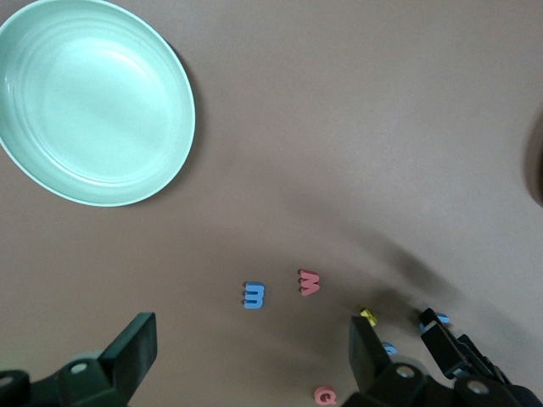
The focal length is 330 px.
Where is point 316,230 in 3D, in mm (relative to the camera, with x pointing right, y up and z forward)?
(53, -29, 418)

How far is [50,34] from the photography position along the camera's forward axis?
31.4 centimetres

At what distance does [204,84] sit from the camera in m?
0.348

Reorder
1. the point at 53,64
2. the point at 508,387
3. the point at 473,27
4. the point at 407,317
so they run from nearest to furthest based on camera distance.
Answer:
1. the point at 508,387
2. the point at 53,64
3. the point at 473,27
4. the point at 407,317

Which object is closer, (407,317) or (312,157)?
(312,157)

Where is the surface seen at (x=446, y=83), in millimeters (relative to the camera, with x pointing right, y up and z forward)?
(196, 140, 370)

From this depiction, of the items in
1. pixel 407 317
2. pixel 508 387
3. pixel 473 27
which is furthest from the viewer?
pixel 407 317

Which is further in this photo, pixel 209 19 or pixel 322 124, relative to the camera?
pixel 322 124

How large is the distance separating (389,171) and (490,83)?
149 millimetres

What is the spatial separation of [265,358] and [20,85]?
0.449 metres

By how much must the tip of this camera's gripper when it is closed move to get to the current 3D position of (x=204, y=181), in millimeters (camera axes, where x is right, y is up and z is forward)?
(-70, 92, 219)

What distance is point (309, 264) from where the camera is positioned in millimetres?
434

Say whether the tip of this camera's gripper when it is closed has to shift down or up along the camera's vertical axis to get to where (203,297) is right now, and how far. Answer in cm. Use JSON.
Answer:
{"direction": "down", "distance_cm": 5.8}

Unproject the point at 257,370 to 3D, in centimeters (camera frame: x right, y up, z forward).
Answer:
(-2.5, -24.4, 48.9)

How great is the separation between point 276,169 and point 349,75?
13.0 centimetres

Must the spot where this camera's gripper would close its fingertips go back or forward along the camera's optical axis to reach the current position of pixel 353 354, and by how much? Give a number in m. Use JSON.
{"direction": "back", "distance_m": 0.021}

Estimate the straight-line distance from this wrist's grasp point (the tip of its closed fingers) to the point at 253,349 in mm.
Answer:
343

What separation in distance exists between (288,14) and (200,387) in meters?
0.509

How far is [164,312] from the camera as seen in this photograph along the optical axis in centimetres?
44.0

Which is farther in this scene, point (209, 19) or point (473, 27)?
point (473, 27)

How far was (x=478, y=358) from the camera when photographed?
364 millimetres

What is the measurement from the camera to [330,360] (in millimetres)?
495

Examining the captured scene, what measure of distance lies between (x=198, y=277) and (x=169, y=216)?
0.090 metres

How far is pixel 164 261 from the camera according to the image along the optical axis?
414 millimetres

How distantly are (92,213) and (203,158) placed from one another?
14.6 centimetres

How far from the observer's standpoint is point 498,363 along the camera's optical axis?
530 mm

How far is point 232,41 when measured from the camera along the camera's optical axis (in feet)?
1.102
